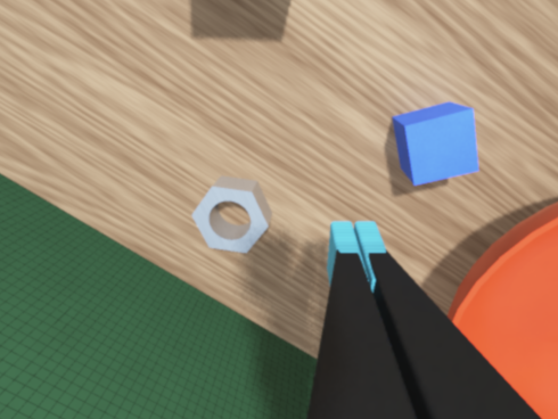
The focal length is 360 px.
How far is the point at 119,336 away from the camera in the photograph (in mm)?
463

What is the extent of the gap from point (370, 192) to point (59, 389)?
15.23 inches

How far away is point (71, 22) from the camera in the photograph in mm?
189

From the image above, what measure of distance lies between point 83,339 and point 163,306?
12.6 cm

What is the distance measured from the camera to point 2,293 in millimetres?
423

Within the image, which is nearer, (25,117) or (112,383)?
(25,117)

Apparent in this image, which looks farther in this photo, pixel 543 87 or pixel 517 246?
pixel 543 87

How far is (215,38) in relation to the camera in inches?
7.30

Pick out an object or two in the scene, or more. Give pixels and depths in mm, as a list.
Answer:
- block [436,142]: 165 mm
- nut [226,230]: 216 mm

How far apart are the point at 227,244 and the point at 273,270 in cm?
4.3

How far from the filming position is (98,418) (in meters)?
0.376

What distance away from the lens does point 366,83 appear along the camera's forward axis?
18.6 cm

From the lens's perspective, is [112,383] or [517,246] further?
[112,383]

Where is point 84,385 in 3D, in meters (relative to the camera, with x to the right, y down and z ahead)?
(-0.214, 0.194, 0.394)

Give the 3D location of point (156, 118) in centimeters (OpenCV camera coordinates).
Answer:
(-7.0, -5.2, 20.5)

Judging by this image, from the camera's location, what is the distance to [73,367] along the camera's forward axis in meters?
0.402

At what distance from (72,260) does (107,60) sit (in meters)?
0.411

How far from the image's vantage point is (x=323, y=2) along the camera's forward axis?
0.572ft
